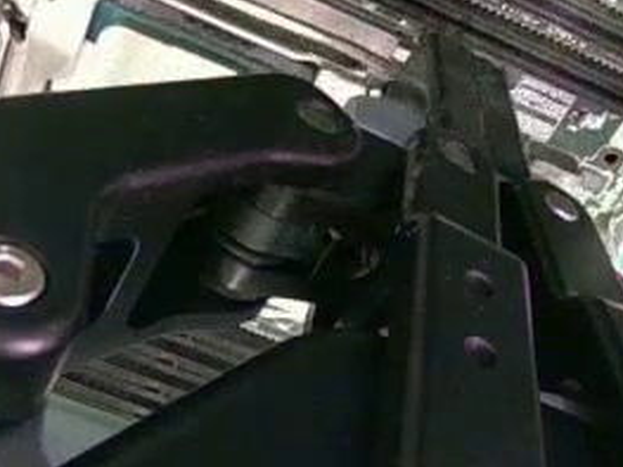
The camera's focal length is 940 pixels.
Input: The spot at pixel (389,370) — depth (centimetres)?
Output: It's about 8.2 cm away.
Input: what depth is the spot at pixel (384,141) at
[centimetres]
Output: That's 12.2 cm.
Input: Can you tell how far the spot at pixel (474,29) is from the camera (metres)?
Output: Roughly 0.166 m.
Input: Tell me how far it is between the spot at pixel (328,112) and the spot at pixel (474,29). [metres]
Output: My estimate is 0.064 m.
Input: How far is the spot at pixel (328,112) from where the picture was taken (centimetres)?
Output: Somewhere near 11.2 cm.
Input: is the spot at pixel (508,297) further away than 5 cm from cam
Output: Yes
